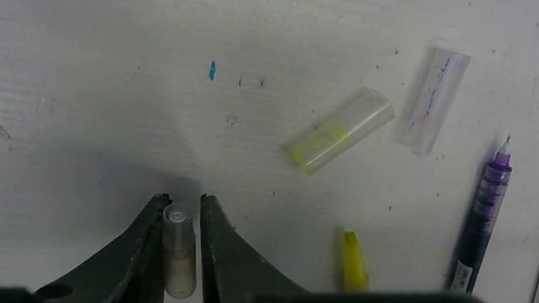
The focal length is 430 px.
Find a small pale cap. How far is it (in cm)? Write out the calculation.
Position in the image: (177, 257)
Edges: (177, 203), (181, 297)
Size in pixels = √((181 − 177)² + (297 − 203)²) = 94 px
Physical size ≈ 3.1 cm
Distance from the camera = focal length × physical size / size in pixels = 430 × 3.1 / 94 = 14.2 cm
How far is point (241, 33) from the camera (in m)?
0.138
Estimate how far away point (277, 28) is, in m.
0.140
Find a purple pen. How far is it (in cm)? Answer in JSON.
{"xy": [481, 213], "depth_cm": 18.9}
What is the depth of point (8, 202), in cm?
13.9
